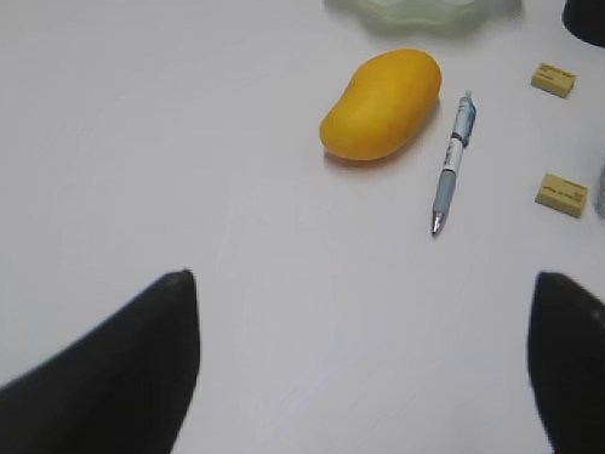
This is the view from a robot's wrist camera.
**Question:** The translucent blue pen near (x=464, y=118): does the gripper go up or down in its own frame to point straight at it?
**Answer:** Down.

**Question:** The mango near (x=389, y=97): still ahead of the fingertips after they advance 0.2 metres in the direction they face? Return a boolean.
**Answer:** True

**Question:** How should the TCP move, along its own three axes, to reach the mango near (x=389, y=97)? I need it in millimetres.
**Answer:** 26 millimetres to the right, 42 millimetres down, 324 millimetres forward.

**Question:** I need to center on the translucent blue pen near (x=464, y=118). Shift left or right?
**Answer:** Right.

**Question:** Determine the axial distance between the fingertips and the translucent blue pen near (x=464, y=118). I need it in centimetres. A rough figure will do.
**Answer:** 36 centimetres.

